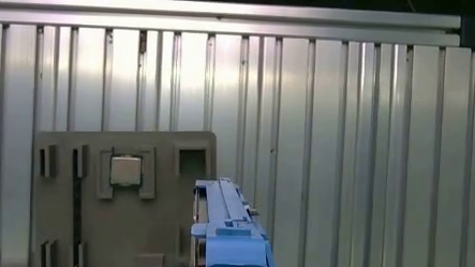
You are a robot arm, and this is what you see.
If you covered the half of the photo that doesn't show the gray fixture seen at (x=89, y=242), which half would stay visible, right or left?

left

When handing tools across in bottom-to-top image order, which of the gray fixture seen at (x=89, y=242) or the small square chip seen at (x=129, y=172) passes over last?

the small square chip

